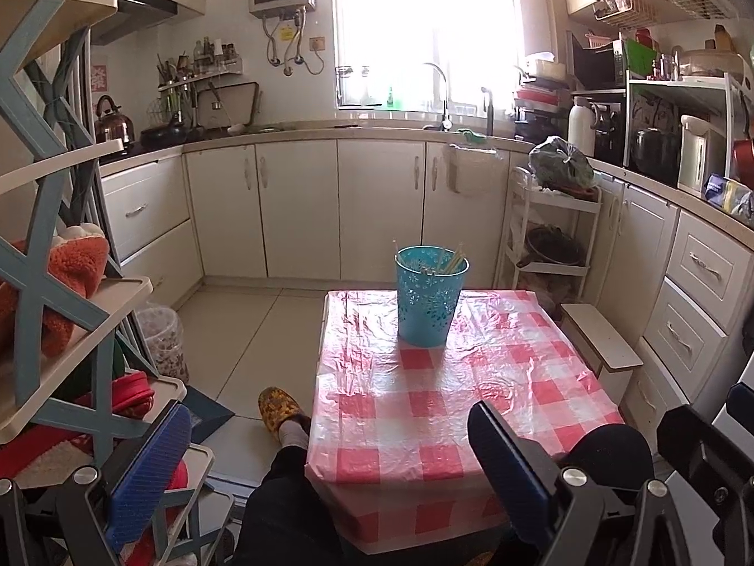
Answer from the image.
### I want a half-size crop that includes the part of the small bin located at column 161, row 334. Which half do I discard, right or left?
right

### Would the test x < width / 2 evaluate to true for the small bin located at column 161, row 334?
yes

